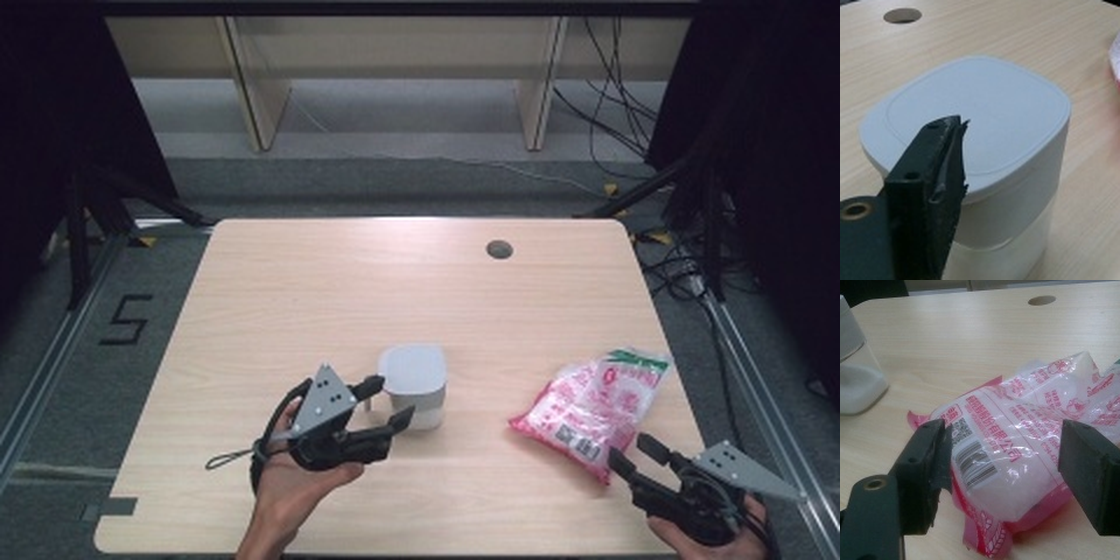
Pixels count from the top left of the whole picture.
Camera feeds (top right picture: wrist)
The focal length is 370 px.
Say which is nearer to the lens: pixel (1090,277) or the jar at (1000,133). jar at (1000,133)
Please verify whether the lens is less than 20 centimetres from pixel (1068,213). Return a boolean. false
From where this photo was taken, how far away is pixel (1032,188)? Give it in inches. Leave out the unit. 6.2
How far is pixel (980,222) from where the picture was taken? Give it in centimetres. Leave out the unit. 15.4
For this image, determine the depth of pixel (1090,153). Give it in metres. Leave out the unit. 0.296
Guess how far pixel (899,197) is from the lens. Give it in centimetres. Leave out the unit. 7.5
